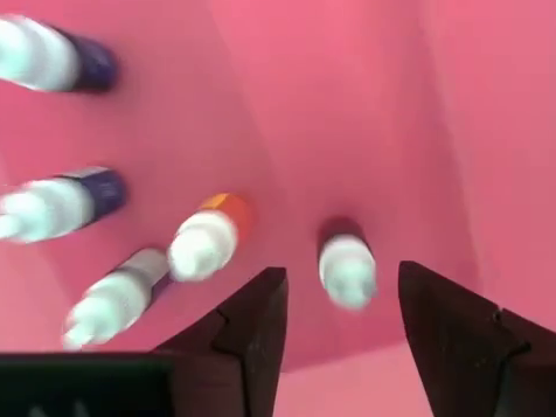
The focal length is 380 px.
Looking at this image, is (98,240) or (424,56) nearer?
(424,56)

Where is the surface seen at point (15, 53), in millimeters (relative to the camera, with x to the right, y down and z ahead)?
(-67, -40, 102)

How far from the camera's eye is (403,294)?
0.322 ft

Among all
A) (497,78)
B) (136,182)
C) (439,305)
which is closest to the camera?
(439,305)

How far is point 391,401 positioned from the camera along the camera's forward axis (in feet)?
0.538

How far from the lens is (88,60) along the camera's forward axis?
0.406 ft

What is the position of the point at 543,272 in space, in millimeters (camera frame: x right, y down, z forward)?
(109, 26, 145)

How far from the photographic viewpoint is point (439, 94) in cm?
13.4

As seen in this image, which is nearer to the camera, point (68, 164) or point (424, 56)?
point (424, 56)

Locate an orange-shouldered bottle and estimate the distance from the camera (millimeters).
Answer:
(203, 245), 111 millimeters

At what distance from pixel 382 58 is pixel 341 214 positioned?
2.34 inches

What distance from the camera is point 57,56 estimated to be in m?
0.111

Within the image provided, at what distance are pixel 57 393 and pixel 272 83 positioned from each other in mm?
122

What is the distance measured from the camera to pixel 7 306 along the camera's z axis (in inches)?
6.70

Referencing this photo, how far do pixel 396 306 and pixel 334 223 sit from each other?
44mm

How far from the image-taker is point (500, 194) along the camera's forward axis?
14.0 cm

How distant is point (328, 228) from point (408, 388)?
3.24 inches

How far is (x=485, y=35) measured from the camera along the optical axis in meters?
0.128
